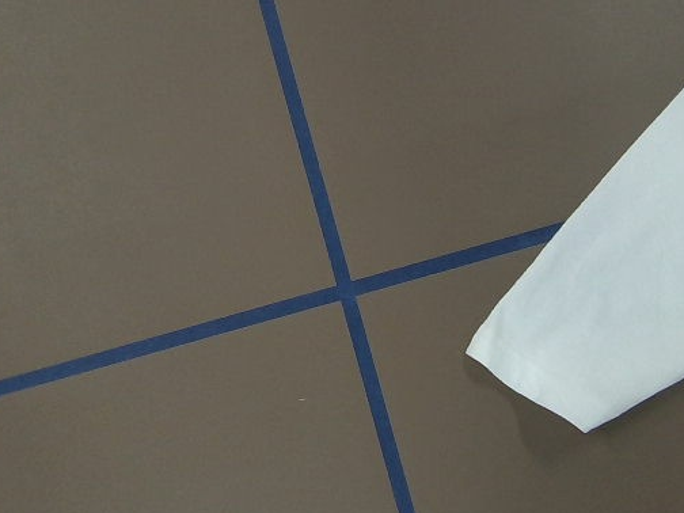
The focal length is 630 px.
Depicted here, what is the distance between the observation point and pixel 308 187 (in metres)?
0.42

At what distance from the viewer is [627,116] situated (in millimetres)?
402

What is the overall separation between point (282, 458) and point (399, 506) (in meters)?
0.08

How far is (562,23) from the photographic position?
41.2 cm

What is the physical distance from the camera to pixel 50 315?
1.398 ft

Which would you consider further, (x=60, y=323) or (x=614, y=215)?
(x=60, y=323)

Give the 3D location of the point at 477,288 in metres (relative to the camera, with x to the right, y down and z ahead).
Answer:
(0.087, 0.020, 0.400)

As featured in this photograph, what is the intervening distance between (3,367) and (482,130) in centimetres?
35.1

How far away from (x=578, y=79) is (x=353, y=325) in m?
0.22

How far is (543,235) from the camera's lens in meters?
0.40

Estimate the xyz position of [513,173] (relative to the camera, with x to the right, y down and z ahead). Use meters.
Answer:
(0.111, -0.054, 0.405)

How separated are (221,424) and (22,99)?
10.23 inches

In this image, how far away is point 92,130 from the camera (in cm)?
43.6

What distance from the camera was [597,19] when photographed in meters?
0.41

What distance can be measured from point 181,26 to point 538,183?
26.3 centimetres

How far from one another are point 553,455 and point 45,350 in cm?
33.4

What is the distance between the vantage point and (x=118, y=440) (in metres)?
0.41

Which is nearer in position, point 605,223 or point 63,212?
point 605,223

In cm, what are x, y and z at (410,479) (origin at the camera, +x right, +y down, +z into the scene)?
(4.3, 14.0, 39.3)

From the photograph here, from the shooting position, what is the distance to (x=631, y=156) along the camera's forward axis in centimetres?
39.9
